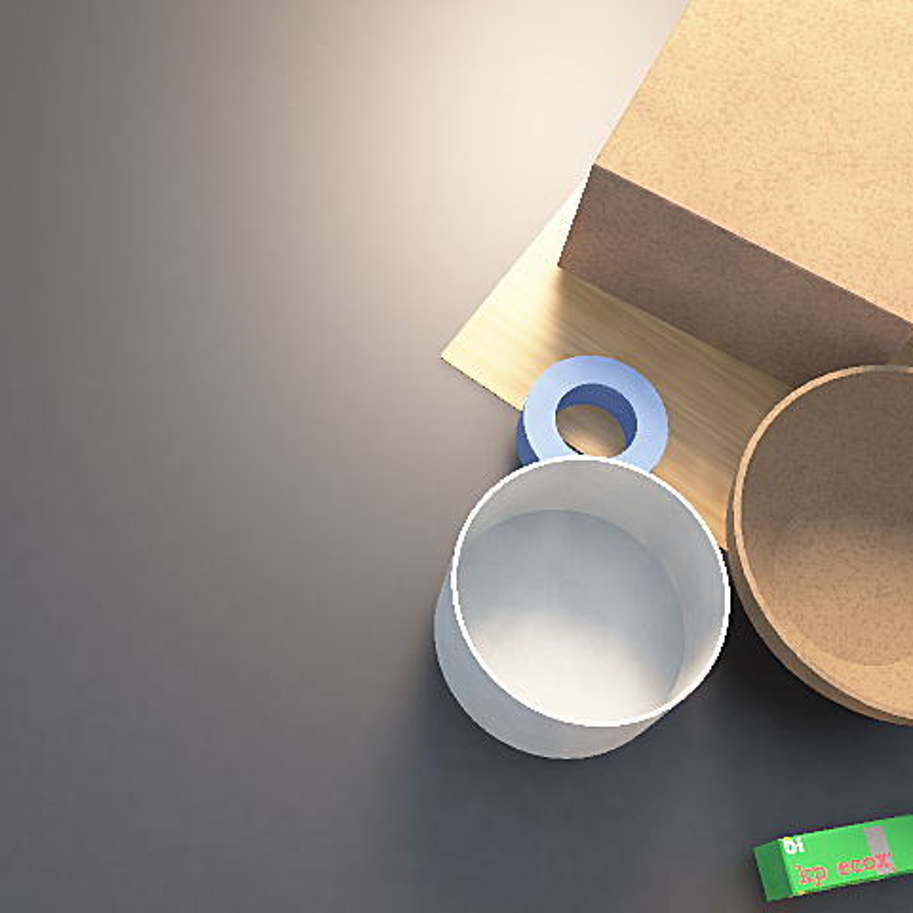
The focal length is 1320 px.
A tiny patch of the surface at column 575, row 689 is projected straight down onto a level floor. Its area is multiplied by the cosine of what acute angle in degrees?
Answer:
0 degrees
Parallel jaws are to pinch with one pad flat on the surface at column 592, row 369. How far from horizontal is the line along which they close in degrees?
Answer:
90 degrees
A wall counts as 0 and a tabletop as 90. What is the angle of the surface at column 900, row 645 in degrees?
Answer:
90 degrees
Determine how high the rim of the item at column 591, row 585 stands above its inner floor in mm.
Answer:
48 millimetres
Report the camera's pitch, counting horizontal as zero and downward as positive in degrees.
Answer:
66 degrees
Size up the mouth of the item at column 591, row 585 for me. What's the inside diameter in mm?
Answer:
91 millimetres
